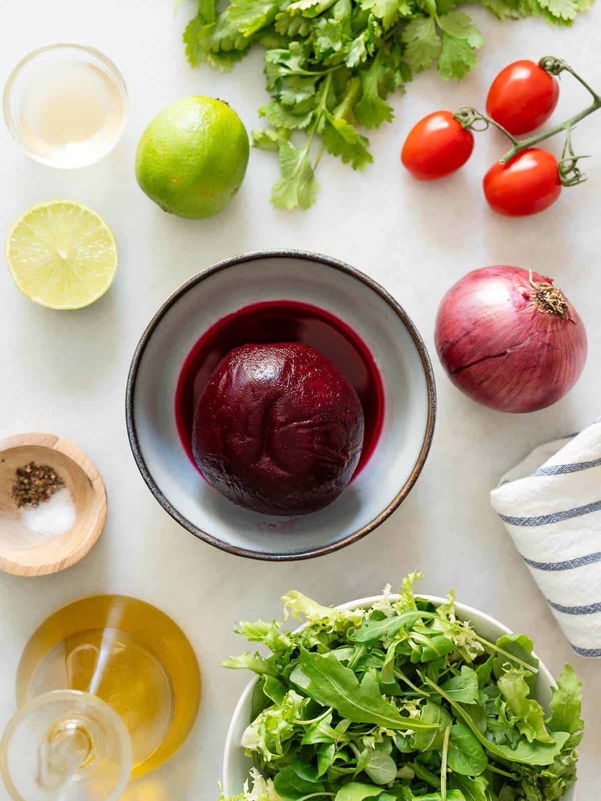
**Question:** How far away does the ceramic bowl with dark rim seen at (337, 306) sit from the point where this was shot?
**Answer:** 56.4 cm

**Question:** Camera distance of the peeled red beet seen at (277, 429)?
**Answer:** 51.8 cm

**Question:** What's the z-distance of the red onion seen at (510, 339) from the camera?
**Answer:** 54.5 cm

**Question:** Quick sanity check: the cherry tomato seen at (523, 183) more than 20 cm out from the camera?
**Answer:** yes

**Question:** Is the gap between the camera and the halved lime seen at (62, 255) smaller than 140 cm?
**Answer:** yes

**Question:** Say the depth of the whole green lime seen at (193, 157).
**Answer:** 53.9 cm

